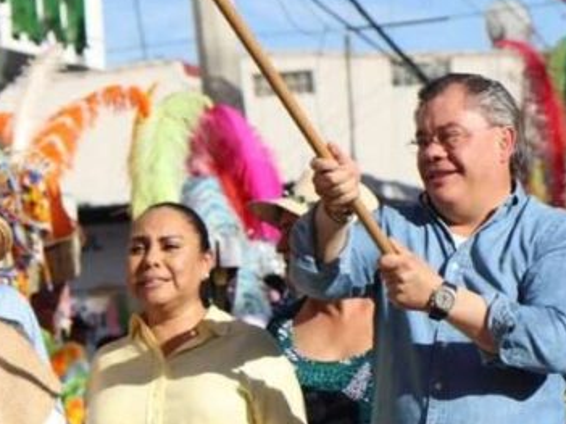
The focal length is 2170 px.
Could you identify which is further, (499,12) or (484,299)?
(499,12)

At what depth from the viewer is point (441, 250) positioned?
4955mm

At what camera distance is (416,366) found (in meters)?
4.85

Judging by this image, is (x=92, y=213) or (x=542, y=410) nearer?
(x=542, y=410)

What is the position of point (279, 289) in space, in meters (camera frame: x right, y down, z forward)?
(-0.02, 0.38, 10.71)

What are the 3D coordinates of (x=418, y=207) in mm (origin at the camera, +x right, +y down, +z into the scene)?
(317, -11, 5070)

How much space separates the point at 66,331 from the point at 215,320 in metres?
4.80

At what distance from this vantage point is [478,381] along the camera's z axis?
4790mm

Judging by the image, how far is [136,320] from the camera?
5.49 m

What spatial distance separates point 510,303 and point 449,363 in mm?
263

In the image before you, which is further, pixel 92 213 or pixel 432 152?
pixel 92 213

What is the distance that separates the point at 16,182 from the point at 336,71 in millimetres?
40403

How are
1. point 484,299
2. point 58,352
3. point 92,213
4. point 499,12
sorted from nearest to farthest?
point 484,299 < point 58,352 < point 499,12 < point 92,213

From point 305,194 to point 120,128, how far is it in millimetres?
34678

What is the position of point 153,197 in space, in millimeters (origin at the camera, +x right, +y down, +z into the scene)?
(-606, -68, 10191)

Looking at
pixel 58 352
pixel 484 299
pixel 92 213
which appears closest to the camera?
pixel 484 299

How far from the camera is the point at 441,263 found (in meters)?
4.93

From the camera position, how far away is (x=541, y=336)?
460 cm

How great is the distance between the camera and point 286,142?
41.5 metres

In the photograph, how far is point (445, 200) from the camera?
4948mm

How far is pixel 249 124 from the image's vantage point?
11.3 m

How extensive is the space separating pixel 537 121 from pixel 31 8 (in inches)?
267

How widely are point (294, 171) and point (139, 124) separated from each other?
88.7ft
